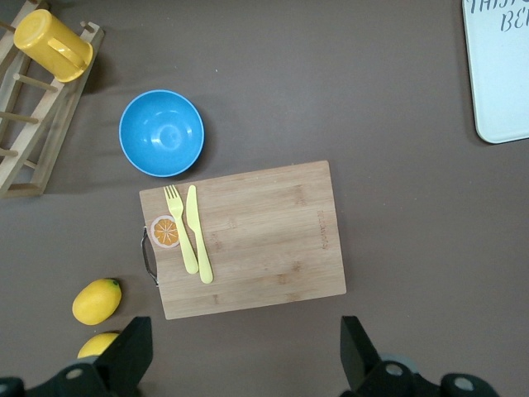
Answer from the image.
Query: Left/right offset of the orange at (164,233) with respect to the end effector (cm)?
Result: Looks like 16.8 cm left.
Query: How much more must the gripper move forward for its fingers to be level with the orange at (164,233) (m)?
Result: Roughly 0.386 m.
